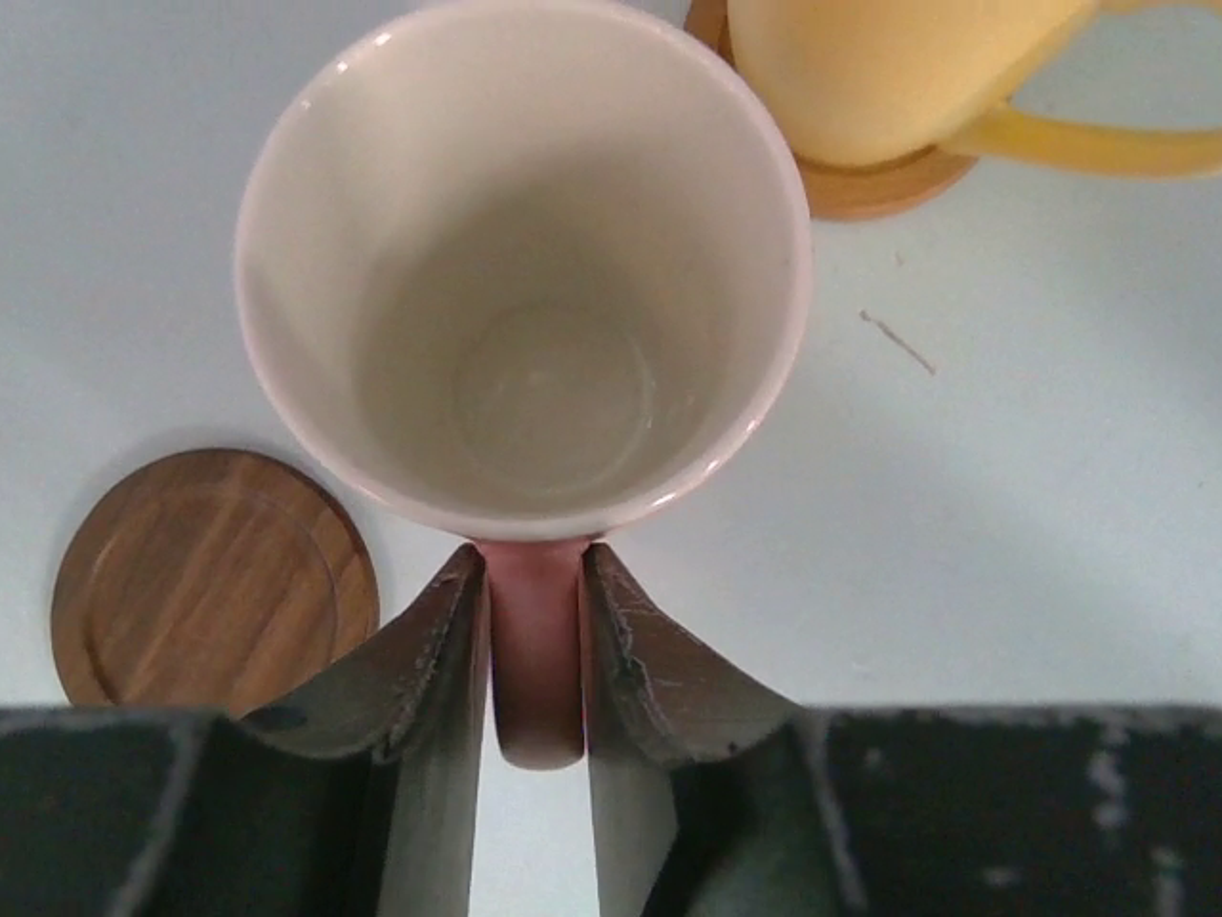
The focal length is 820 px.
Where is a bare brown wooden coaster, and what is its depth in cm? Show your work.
Position in the image: (216, 581)
Endpoints: (60, 571), (374, 590)
Span in the image = sqrt((374 - 60)**2 + (590 - 571)**2) = 315 px
True span ~ 8.8 cm
Depth = focal length * true span / span in the image = 820 * 8.8 / 315 = 22.9 cm
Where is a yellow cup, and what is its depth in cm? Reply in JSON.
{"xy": [886, 77], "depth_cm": 16.3}
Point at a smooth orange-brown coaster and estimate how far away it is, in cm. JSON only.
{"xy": [886, 190], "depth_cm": 21.8}
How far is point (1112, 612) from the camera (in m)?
0.213
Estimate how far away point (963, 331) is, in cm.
22.1
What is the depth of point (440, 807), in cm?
9.3
